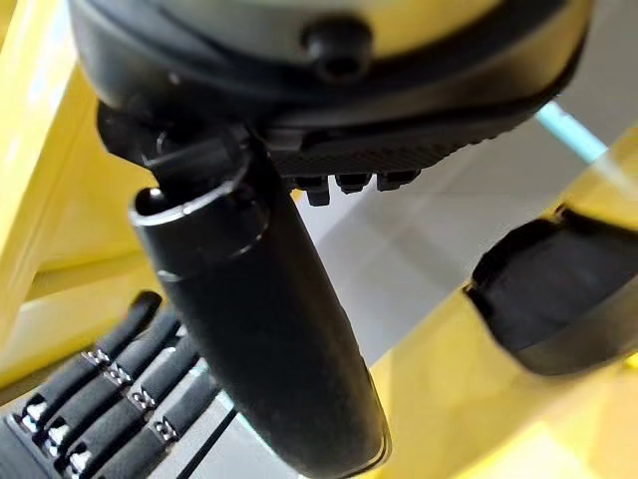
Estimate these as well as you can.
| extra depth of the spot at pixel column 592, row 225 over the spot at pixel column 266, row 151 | 140 mm |
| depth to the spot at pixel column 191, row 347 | 157 mm |
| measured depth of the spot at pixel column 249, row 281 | 66 mm |
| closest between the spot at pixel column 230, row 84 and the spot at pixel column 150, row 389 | the spot at pixel column 230, row 84 |
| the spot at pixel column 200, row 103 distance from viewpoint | 54 mm |
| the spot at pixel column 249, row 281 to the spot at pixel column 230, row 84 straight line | 38 mm |
